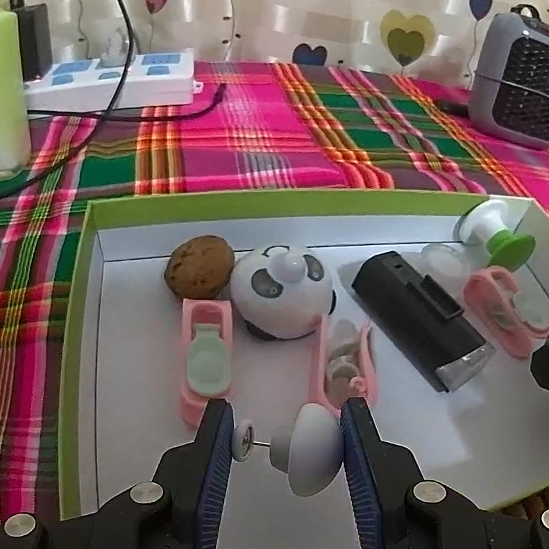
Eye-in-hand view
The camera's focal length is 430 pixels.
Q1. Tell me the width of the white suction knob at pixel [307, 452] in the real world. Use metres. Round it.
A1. 0.02 m

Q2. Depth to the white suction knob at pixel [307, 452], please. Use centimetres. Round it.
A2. 10 cm

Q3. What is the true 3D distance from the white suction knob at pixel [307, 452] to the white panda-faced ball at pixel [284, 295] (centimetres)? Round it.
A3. 7 cm

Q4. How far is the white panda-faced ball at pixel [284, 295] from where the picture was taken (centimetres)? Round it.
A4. 16 cm

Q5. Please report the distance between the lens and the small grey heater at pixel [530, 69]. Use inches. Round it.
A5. 12 in

